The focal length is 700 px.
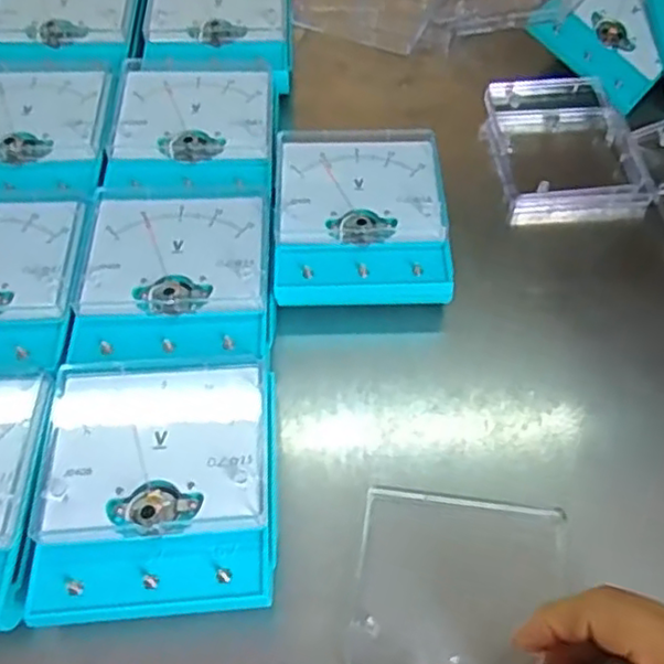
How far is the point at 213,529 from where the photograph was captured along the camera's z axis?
12.21 inches

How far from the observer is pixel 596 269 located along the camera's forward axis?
0.424 m

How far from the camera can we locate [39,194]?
41.9 centimetres

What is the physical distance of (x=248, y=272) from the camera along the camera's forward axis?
0.379 meters

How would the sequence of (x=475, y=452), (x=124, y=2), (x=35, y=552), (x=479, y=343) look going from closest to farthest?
(x=35, y=552)
(x=475, y=452)
(x=479, y=343)
(x=124, y=2)

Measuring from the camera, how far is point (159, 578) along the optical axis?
0.993 feet

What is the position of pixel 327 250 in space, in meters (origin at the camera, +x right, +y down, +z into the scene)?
(-0.002, -0.045, 0.395)

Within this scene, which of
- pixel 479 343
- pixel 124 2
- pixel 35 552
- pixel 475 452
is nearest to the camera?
pixel 35 552

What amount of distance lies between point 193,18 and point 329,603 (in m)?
0.404

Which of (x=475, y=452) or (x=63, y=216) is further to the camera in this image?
(x=63, y=216)

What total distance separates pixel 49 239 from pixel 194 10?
21.8 centimetres

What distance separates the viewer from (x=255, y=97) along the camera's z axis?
1.510 feet

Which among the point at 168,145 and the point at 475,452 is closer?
the point at 475,452

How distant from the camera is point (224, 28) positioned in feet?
1.648

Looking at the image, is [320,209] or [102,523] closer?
[102,523]

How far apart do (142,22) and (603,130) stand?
33.3cm

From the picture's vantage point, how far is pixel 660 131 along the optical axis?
0.475m

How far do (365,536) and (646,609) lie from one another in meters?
0.139

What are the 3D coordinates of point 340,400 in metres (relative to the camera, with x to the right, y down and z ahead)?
(0.005, 0.037, 0.378)

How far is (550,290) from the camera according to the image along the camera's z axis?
1.378ft

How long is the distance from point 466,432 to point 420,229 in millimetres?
119

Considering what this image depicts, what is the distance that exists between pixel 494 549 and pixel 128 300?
0.736ft

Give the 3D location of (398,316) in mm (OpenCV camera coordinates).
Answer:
(39, -9, 410)
